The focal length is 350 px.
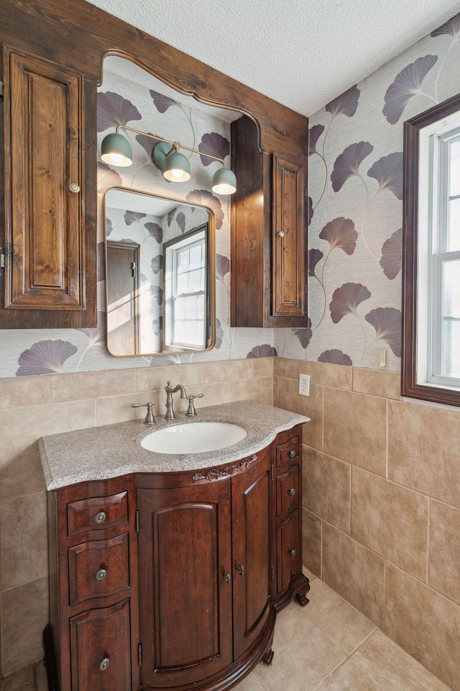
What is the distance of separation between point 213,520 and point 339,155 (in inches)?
70.1

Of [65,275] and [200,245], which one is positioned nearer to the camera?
[65,275]

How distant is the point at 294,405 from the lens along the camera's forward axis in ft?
6.73

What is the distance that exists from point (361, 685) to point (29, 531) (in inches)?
57.5

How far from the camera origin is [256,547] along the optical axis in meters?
1.42

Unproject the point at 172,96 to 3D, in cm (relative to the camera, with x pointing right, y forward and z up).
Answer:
(-29, 172, 123)

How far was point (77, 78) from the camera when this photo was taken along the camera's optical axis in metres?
1.22

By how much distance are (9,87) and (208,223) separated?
3.26ft

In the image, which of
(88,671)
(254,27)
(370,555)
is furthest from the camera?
(370,555)

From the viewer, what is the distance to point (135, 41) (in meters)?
1.35

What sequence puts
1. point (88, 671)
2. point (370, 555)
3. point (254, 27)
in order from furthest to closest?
point (370, 555) > point (254, 27) > point (88, 671)

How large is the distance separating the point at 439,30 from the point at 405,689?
2549 mm

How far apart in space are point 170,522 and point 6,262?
102 cm

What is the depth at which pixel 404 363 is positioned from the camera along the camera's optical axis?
148cm

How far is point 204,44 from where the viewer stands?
1436mm

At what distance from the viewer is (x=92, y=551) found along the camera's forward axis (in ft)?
3.67

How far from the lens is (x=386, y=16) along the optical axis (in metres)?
1.31

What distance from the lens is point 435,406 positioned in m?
1.40

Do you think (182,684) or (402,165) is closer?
(182,684)

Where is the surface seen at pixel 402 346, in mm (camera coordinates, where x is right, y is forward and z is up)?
(740, 1488, -5)

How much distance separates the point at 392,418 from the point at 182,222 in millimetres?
1381

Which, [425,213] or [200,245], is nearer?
[425,213]

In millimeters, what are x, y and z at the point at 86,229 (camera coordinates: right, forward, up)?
(-514, 1247, 416)
